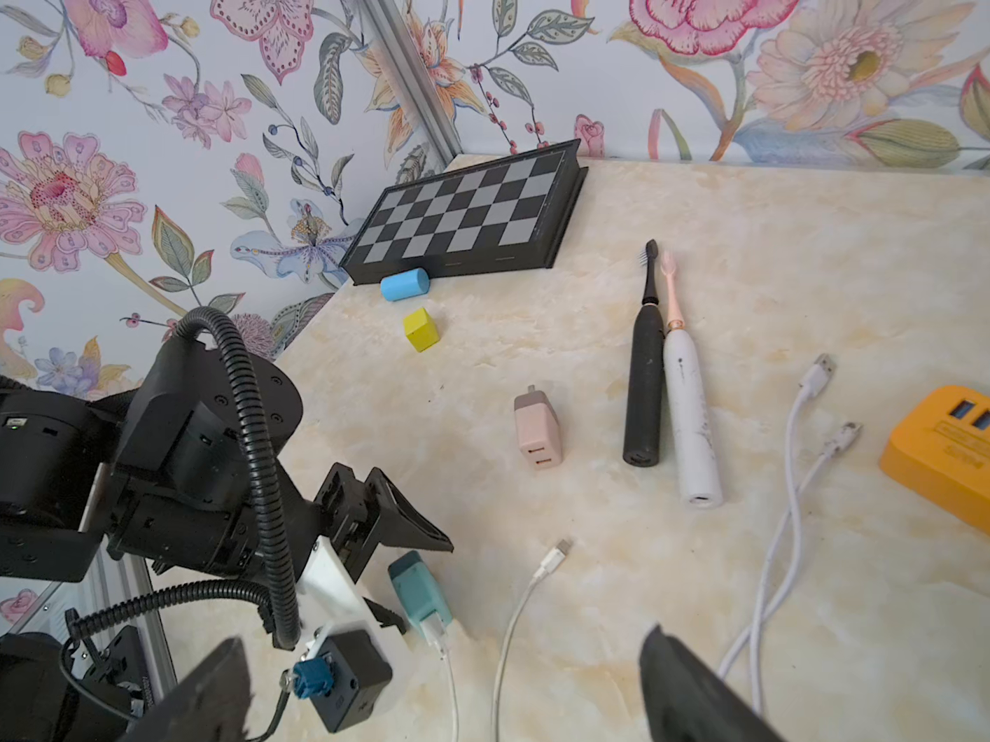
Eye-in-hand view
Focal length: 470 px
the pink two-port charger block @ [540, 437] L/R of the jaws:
Right.
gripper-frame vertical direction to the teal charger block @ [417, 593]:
Down.
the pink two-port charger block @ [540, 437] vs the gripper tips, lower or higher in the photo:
Higher.
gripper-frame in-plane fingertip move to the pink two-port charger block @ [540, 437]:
Right: 67 mm; down: 93 mm.
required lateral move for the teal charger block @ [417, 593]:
Left.
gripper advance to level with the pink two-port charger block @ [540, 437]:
247 mm.
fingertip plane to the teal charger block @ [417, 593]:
179 mm.
